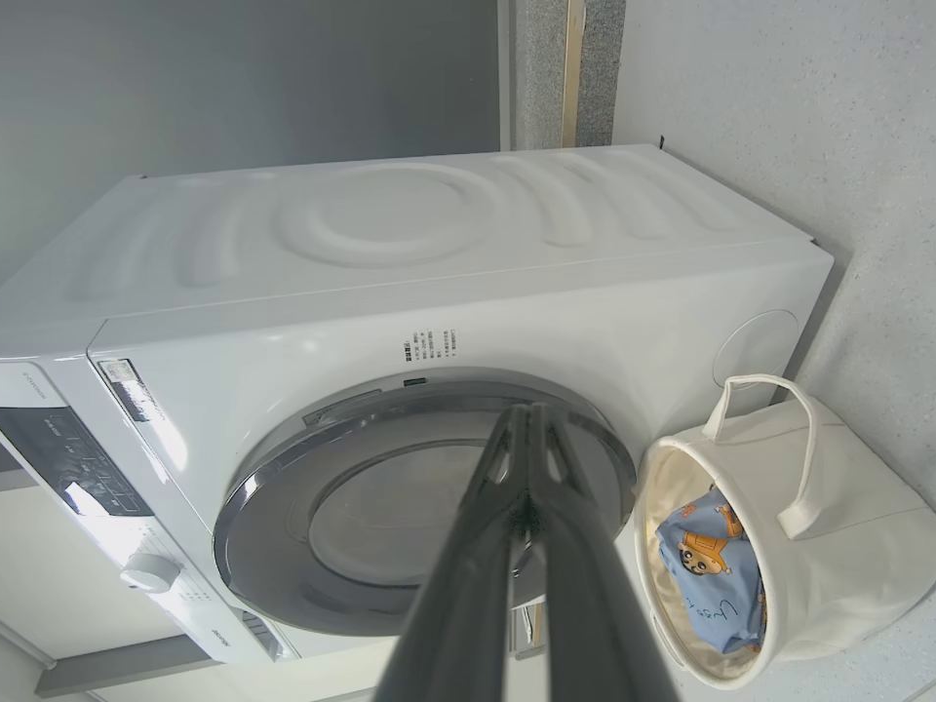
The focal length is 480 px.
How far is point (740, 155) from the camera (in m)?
0.70
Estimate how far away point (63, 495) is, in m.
0.44
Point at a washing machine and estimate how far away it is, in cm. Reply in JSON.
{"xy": [244, 367], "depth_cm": 40.4}
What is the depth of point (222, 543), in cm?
48.2
